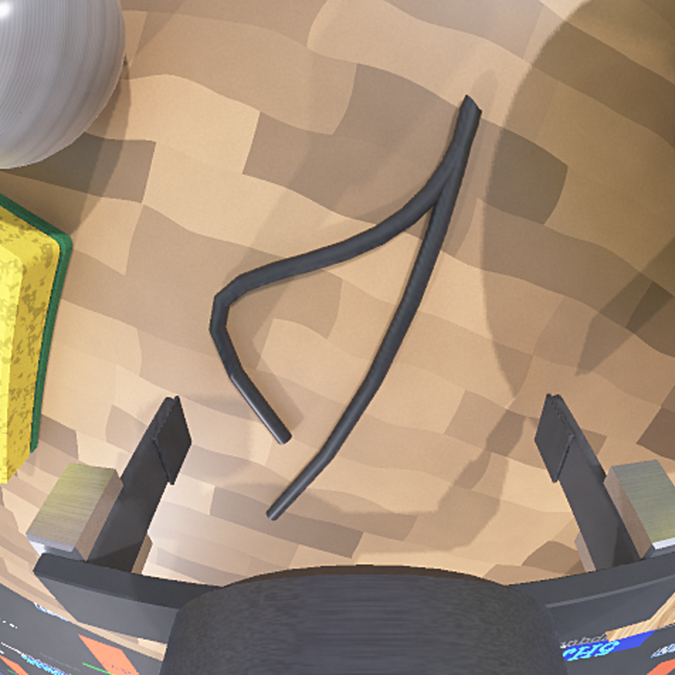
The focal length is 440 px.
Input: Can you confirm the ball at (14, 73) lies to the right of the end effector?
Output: no
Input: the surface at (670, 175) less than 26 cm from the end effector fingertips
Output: yes
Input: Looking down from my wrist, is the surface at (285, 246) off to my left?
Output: yes
